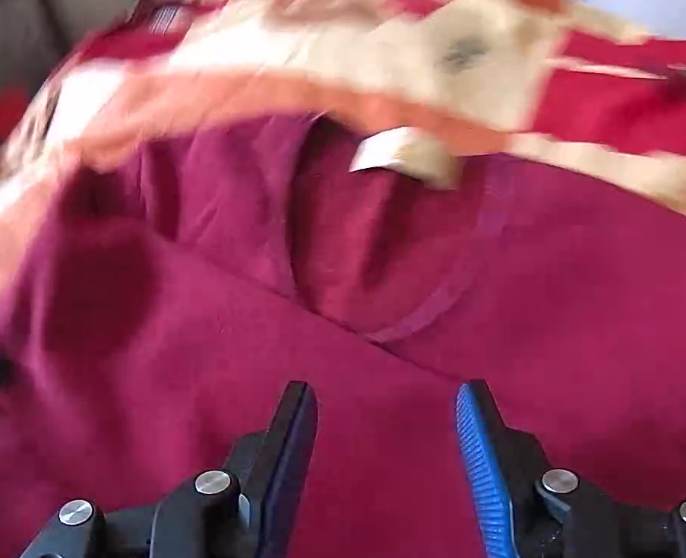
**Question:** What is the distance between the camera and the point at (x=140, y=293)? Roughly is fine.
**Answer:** 22 centimetres

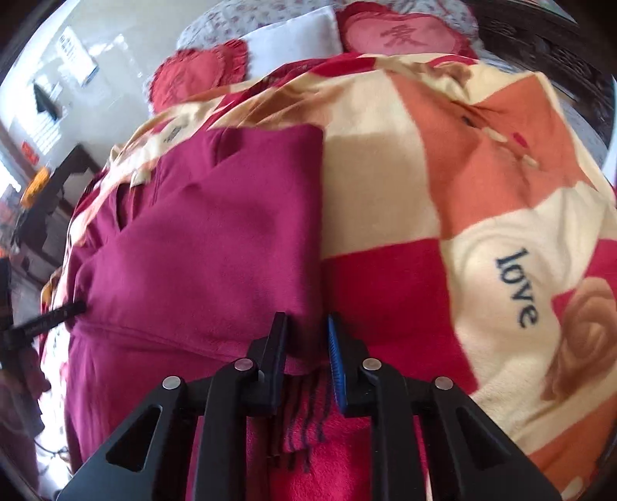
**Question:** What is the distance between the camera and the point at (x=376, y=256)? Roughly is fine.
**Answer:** 13 centimetres

